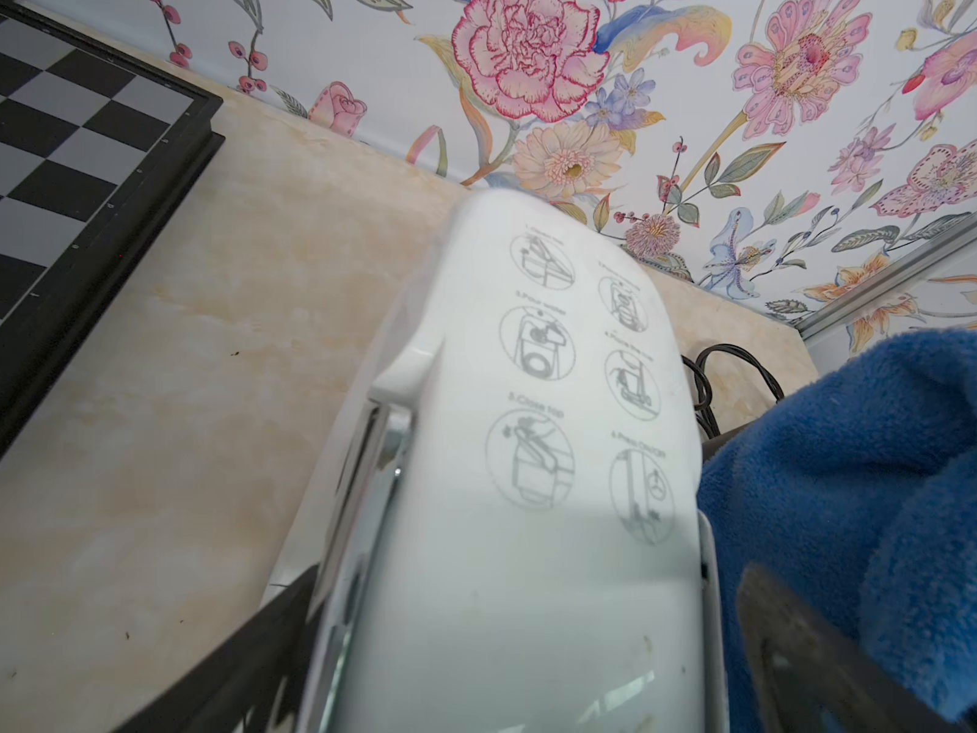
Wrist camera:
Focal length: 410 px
The side offset from the fingertips to the blue cloth located at (925, 490) works out to 94 mm right.
The lateral shift required before the jaws line up with the chessboard located at (87, 138) is 299 mm left.
The approach depth from the fingertips to the chessboard located at (87, 138) is about 241 mm.
To bring the jaws onto the chessboard located at (87, 138) vertically in the wrist view, the gripper should travel 87 mm up.
